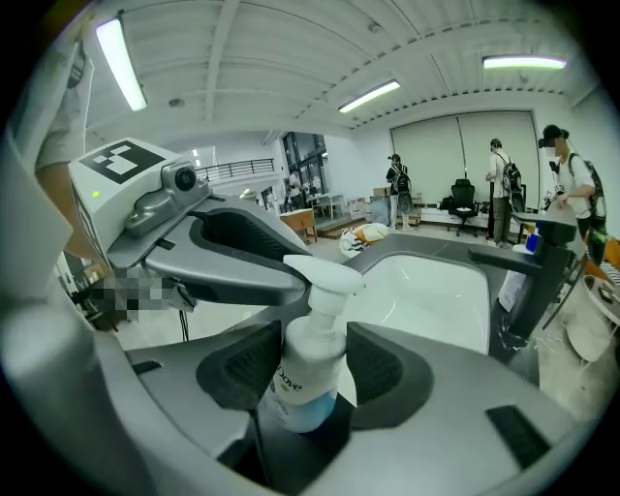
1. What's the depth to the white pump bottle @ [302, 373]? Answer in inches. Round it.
It's 3 in away.
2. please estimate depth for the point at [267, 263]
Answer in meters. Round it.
Somewhere near 0.09 m.
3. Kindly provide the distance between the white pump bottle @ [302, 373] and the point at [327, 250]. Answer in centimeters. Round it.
Estimated: 275 cm.
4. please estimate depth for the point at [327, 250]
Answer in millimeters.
That's 2815 mm.
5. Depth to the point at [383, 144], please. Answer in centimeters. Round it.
Somewhere near 342 cm.
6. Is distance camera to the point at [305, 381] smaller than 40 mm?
No
